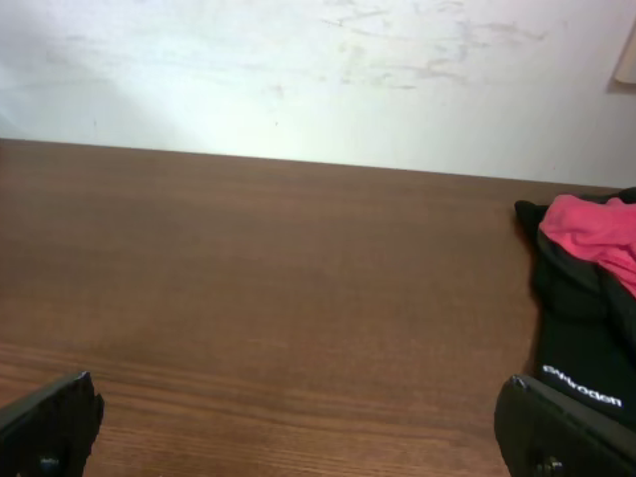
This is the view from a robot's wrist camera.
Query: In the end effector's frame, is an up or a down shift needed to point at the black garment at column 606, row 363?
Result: Go down.
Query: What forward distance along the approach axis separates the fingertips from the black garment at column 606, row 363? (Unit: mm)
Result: About 180mm along the axis.
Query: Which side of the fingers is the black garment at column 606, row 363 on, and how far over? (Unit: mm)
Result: Roughly 230mm right for the black garment at column 606, row 363.
